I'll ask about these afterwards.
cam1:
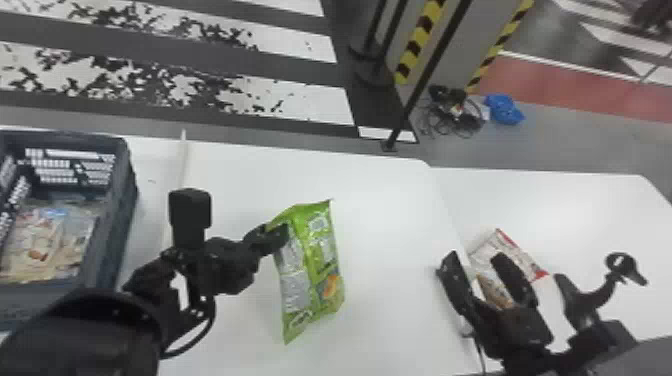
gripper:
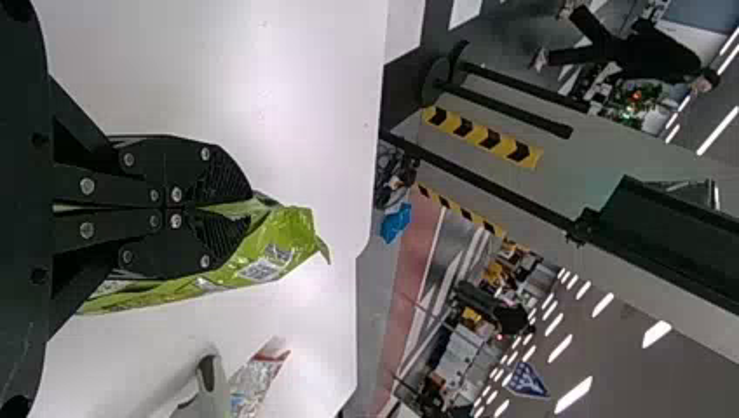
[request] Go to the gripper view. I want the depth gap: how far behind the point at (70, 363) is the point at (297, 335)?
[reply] approximately 0.51 m
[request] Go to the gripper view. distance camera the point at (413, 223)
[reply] approximately 3.83 m
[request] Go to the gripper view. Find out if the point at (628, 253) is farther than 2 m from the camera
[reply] no
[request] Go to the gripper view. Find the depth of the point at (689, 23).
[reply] approximately 11.00 m
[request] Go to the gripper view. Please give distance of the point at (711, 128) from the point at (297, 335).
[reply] approximately 9.03 m
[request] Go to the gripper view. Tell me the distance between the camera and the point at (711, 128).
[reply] approximately 6.91 m
